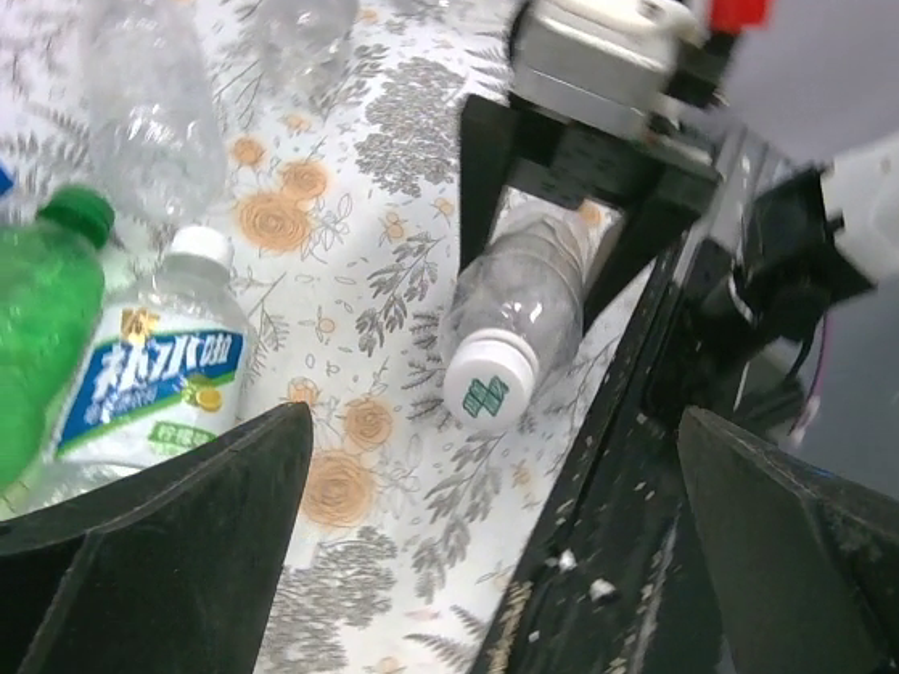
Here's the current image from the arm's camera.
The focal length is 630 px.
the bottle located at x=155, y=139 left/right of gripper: Left.
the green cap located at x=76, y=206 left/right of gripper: Left.
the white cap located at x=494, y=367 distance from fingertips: 2 inches.
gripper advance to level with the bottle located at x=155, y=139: 7 inches.
